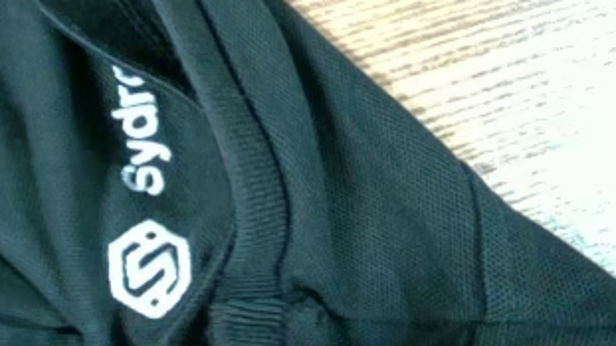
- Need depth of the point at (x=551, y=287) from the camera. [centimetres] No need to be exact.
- Depth: 13 cm.
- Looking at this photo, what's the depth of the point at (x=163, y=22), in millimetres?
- About 125 mm from the camera.
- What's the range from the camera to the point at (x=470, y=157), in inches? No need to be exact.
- Approximately 6 in.
